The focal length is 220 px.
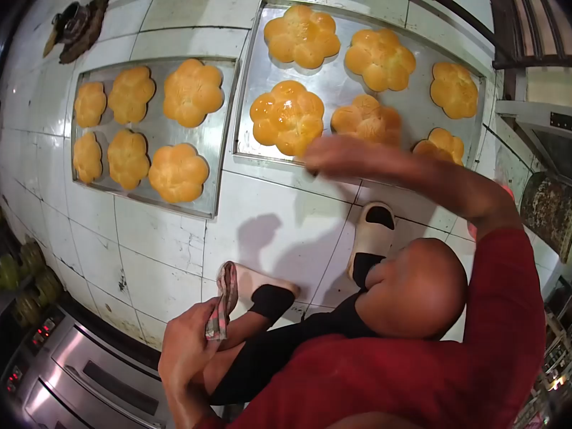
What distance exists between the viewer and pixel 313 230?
637 mm

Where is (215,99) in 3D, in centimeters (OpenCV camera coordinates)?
(-17.7, -28.6, 47.5)

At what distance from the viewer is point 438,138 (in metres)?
0.480

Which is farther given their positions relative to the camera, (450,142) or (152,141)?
(152,141)

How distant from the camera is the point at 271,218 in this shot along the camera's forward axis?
2.072 ft

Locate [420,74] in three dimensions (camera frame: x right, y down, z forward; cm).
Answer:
(38.3, -40.0, 44.5)

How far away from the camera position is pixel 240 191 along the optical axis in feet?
1.973

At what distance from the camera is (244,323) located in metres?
0.495

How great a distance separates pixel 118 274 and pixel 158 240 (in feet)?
1.301

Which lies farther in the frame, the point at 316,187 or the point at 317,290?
the point at 317,290

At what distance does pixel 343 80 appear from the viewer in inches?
18.43

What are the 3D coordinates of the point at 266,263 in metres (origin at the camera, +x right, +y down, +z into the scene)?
(-0.061, 0.155, 0.686)

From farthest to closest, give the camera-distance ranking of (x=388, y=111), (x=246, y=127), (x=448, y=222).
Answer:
(x=448, y=222) > (x=246, y=127) > (x=388, y=111)

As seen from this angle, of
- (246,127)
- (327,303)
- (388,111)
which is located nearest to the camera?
(388,111)

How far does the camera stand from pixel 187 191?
56.0 centimetres

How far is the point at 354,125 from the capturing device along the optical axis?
1.542ft

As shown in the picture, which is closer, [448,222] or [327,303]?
[448,222]

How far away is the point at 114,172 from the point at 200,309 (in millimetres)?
558

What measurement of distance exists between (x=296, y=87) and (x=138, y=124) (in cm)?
49.6

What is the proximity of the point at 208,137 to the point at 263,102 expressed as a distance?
0.179 metres

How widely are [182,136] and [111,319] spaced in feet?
4.341

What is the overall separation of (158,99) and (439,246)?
0.739 metres

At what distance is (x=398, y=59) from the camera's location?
376 mm
